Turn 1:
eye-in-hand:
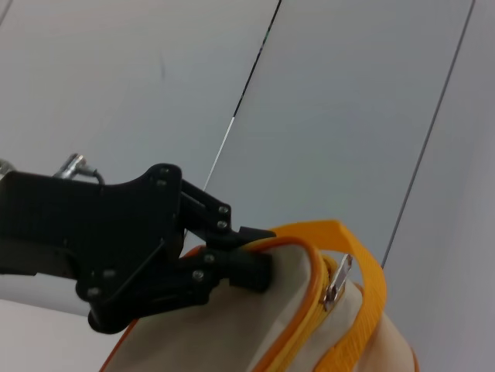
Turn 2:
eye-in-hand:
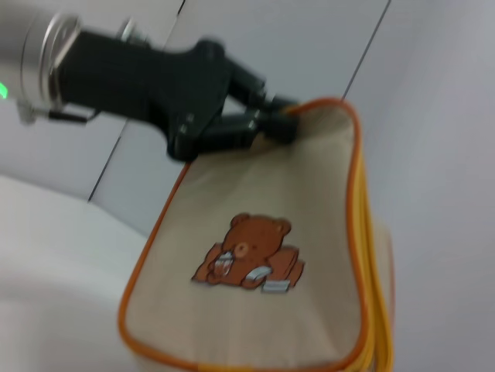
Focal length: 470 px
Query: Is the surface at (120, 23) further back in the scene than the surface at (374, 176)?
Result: yes
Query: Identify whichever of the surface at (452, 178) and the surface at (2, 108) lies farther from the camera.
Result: the surface at (2, 108)
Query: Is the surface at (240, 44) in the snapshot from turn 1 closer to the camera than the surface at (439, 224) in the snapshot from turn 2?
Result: no
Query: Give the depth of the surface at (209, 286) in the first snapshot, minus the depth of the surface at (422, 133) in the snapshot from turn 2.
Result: -0.426 m
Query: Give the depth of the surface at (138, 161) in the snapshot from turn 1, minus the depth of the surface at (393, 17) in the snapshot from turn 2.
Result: 0.122 m
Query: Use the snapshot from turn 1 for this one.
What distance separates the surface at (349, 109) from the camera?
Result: 0.705 m
